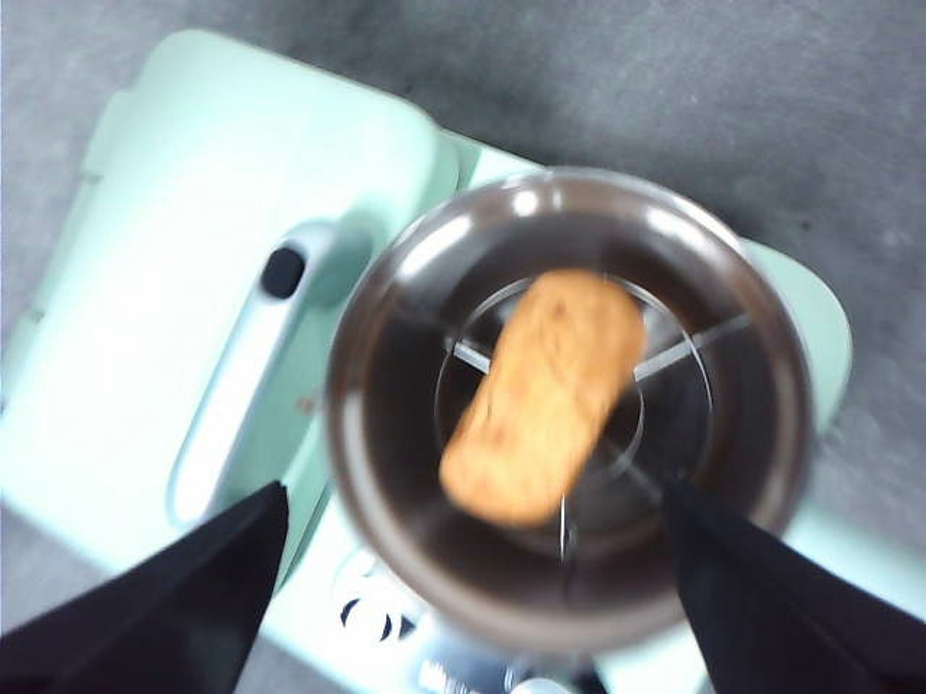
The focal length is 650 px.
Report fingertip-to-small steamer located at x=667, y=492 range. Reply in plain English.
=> From the end effector fingertips to the small steamer located at x=667, y=492 it is 0.035 m.
